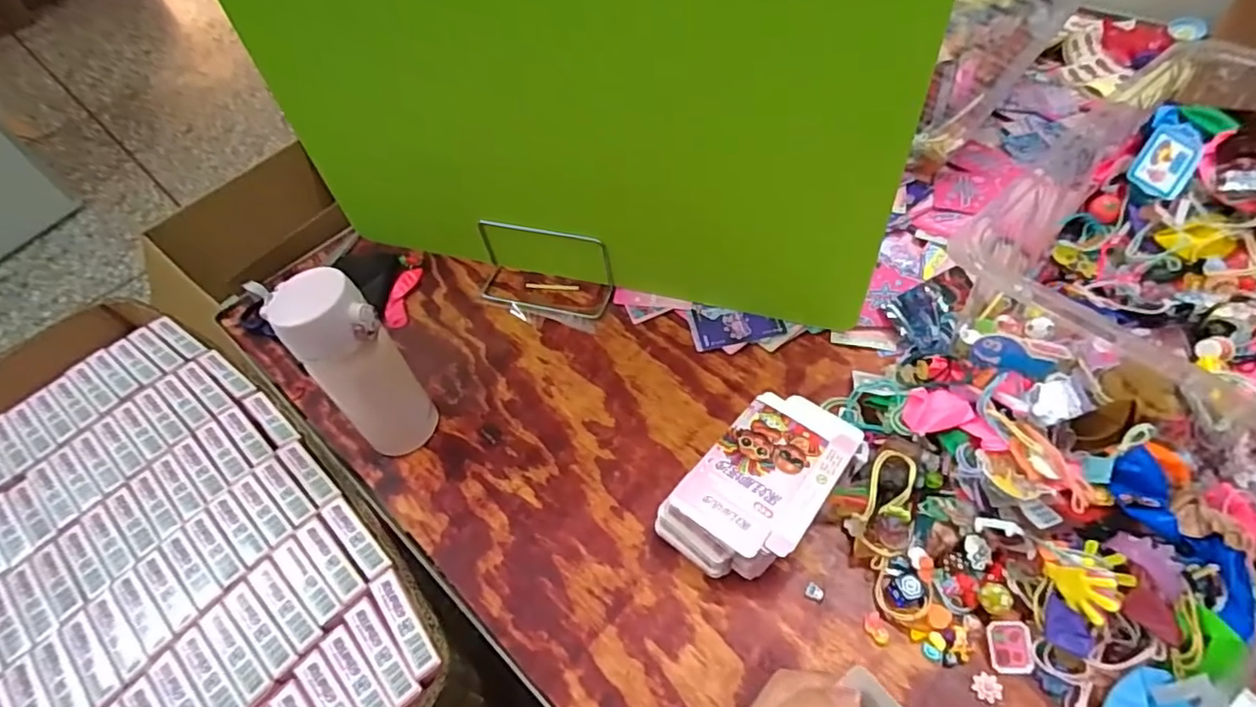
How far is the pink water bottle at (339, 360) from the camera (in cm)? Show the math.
Edge pixels: (288, 278), (424, 445)
Actual size ≈ 18.5 cm
Size in pixels = √((424 - 288)² + (445 - 278)²) = 215 px
Focal length ≈ 610 px
Depth = focal length × actual size / size in pixels = 610 × 18.5 / 215 = 52.5 cm
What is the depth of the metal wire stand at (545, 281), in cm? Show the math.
Edge pixels: (490, 263), (615, 283)
Actual size ≈ 13.8 cm
Size in pixels = √((615 - 490)² + (283 - 263)²) = 127 px
Depth = focal length × actual size / size in pixels = 610 × 13.8 / 127 = 66.3 cm
